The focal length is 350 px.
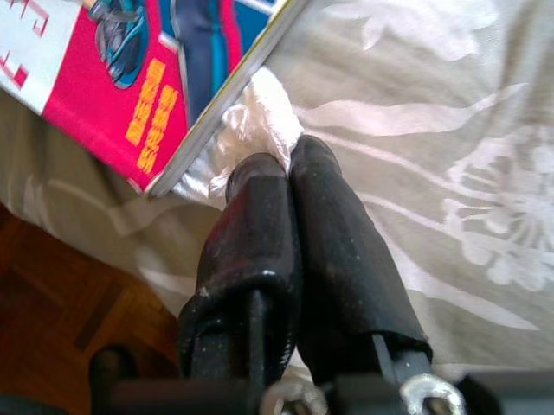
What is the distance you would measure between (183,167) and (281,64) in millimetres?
51

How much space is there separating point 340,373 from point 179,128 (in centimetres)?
8.8

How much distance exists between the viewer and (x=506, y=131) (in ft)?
0.389

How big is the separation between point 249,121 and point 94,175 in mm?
69

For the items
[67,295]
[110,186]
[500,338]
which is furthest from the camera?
[67,295]

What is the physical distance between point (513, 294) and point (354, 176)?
66mm

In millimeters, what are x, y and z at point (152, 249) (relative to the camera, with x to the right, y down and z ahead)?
(-50, 18, 143)

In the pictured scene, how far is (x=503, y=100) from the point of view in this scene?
120 mm

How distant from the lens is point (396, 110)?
122mm

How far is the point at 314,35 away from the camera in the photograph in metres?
0.126

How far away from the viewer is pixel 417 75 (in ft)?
0.403

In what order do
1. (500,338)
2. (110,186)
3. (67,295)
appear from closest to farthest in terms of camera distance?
(500,338) < (110,186) < (67,295)

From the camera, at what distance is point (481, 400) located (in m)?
0.051

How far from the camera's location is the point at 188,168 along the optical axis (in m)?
0.125

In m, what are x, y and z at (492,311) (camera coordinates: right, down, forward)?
(0.074, 0.036, 0.116)

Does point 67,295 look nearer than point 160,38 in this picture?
No

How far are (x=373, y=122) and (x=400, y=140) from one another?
0.011 metres

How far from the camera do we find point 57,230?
0.169 m

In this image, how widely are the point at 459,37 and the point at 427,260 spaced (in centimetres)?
8.1

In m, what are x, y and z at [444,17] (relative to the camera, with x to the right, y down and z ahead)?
(0.061, -0.068, 0.124)

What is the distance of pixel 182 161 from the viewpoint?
0.118 m

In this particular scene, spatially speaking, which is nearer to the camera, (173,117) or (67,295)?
(173,117)

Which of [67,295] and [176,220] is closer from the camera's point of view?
[176,220]
